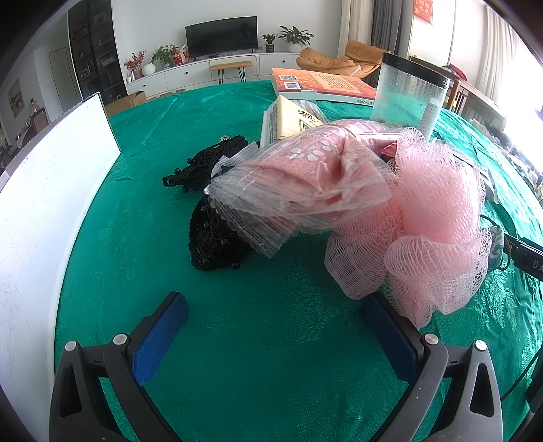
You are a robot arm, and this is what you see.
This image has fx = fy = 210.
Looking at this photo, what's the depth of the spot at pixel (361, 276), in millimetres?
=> 92 mm
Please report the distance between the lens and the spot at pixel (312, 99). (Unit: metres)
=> 0.295 m
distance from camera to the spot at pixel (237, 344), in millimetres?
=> 97 mm
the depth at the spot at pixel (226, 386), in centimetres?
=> 8.3 cm
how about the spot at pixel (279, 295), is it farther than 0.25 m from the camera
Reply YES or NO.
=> NO
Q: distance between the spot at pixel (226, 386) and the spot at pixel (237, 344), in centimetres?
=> 2.4 cm
